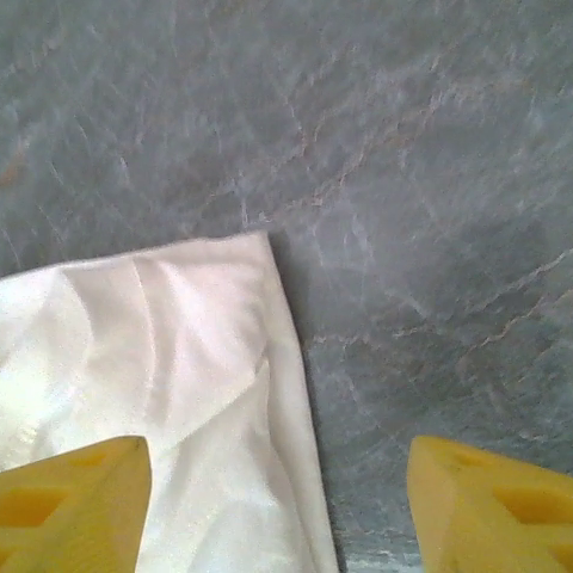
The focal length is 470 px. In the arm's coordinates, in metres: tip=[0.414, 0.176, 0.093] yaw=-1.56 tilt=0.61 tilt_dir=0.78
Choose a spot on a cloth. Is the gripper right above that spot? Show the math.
Cloth: at (168, 345)
Going straight down, the gripper lands at: (373, 378)
Error right in the picture ≈ -0.058 m
Error up in the picture ≈ 0.013 m
Picture right, in the arm's axes = (cos(yaw), sin(yaw)) = (cos(-1.56), sin(-1.56)) = (0.011, -1.000)
Picture up, in the arm's axes = (-sin(yaw), cos(yaw)) = (1.000, 0.011)
Move = error right × picture right + error up × picture up = -0.058 × (0.011, -1.000) + 0.013 × (1.000, 0.011) = (0.012, 0.058) m
New position = tip + move = (0.414, 0.176) + (0.012, 0.058) = (0.426, 0.234) m
Length of the move = √(0.012² + 0.058²) = 0.059 m
Lined up (within 0.02 m)? 0.059 ≥ 0.02, so no
